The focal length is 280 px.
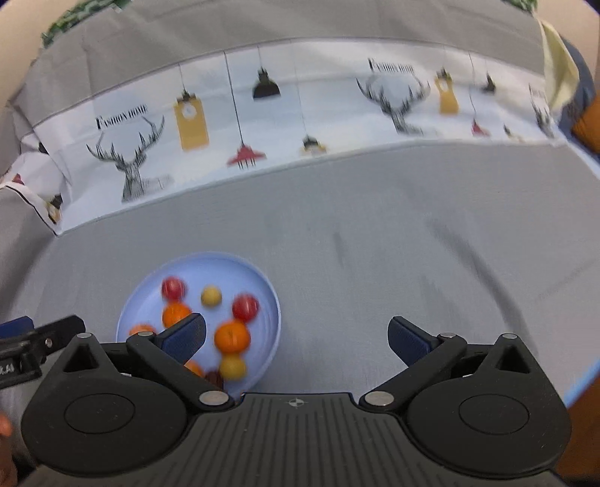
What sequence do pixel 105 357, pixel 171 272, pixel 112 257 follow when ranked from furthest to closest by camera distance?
1. pixel 112 257
2. pixel 171 272
3. pixel 105 357

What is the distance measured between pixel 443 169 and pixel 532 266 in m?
0.254

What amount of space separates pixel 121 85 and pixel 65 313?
47.0 cm

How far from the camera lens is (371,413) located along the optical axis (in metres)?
0.053

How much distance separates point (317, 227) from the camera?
39.8 cm

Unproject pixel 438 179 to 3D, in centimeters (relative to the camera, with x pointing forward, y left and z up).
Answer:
(45.2, -25.7, 13.0)

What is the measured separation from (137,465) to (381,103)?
688mm

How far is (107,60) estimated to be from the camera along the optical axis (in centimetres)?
40.0

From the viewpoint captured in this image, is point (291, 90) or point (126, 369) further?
point (291, 90)

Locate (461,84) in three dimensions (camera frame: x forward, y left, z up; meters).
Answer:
(0.545, -0.432, 0.434)

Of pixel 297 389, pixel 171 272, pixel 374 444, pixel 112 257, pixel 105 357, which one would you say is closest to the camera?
pixel 374 444

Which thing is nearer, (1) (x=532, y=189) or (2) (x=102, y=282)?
(2) (x=102, y=282)

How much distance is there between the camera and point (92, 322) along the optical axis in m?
0.313

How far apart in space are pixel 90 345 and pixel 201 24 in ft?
2.016

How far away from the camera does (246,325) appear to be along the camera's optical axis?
0.299m

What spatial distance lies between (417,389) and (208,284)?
31.5cm

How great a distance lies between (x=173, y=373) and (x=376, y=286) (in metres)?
0.288

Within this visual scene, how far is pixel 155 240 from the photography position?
0.413m

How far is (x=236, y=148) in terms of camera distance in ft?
1.803

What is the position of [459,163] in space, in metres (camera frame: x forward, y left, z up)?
(0.488, -0.335, 0.181)

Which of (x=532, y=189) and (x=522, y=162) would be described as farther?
(x=522, y=162)

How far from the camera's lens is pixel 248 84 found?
50.4cm

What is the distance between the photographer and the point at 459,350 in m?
0.074
